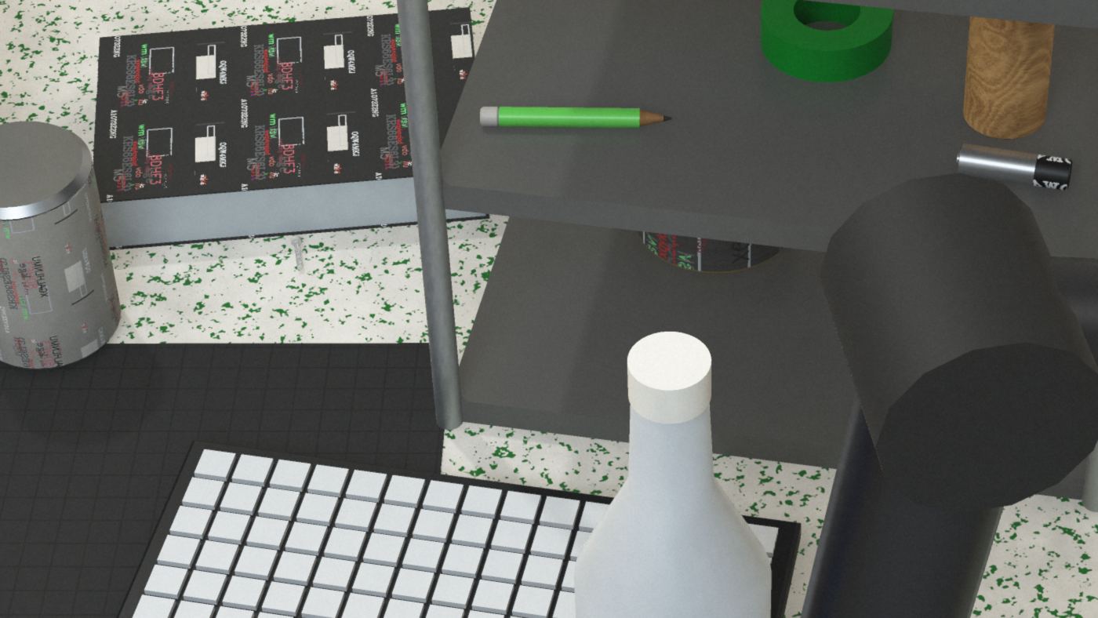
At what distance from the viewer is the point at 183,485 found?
4.559ft

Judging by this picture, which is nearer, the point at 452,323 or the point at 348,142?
the point at 452,323

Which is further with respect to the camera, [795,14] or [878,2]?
[795,14]

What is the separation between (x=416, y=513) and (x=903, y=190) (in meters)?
0.564

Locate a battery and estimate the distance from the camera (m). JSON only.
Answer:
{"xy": [1014, 166], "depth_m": 1.302}

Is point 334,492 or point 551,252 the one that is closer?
point 334,492

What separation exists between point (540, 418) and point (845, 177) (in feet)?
0.676

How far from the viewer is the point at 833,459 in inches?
54.94

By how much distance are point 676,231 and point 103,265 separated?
12.41 inches

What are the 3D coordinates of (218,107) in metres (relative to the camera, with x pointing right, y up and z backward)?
(-0.180, 0.110, -1.569)

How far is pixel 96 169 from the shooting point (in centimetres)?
153.4

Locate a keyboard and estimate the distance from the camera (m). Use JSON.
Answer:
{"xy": [372, 543], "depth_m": 1.354}

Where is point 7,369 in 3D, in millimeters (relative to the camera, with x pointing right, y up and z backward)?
(-277, -31, -1473)

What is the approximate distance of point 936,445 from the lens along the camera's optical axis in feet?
2.692

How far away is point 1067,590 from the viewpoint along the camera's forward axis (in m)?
1.339

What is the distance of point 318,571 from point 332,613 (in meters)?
0.027

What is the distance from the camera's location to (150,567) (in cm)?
135.2

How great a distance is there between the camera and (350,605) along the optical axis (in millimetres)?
1326

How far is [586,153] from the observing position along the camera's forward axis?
1.339 m
